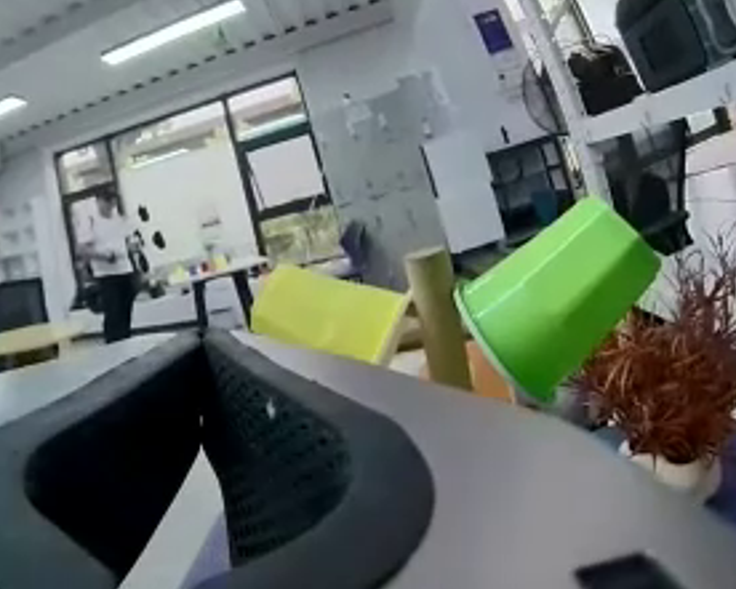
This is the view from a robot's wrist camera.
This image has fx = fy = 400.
depth from camera for the spot at pixel column 22, row 145
About 3.57 m

does the spot at pixel column 353, row 225 exceed 1.4 m in distance from the camera
Write 1 for yes and 0 for no.
1

Of the spot at pixel column 78, row 30 and the spot at pixel column 329, row 65, which lies nearer to the camera?
The spot at pixel column 78, row 30

In this picture, how far from the camera is the spot at pixel column 324, row 83?
About 3.77 m

In this image, is the spot at pixel column 406, row 155 over 1 m away from the camera? Write 1 for yes and 0 for no.
1

What's the camera depth reading for the spot at pixel column 214, row 142?
About 4.04 m

What is the Euclidean distance between the spot at pixel column 329, row 65 and the spot at pixel column 324, row 83?
About 0.22 m

